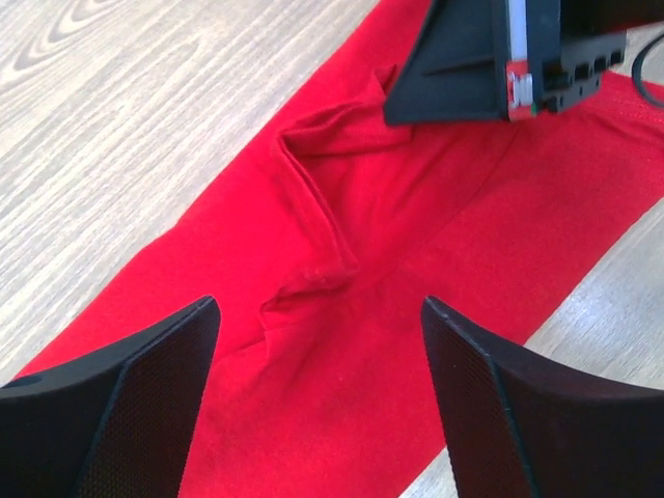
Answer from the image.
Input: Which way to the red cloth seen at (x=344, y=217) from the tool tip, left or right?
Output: I'd say right.
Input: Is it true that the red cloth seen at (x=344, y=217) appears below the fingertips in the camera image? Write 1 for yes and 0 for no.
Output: 0.
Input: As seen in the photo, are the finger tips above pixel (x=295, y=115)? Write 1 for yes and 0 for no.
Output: 0.
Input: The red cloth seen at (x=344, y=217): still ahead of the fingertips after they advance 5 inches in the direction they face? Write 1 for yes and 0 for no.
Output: 0
